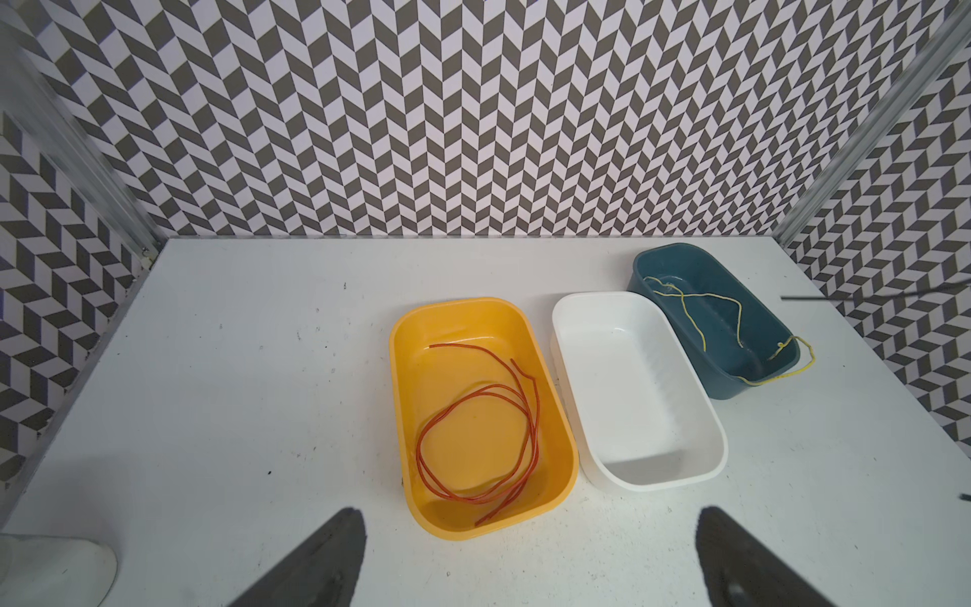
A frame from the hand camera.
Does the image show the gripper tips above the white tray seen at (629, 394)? no
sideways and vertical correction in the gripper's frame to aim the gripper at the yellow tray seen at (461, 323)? 76 millimetres to the left / 116 millimetres down
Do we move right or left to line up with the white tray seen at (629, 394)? right
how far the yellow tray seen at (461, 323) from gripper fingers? 390 millimetres
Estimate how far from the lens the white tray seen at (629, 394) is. 484 millimetres
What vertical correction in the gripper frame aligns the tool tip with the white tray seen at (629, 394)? 205 millimetres down
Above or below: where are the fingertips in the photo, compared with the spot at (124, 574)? above
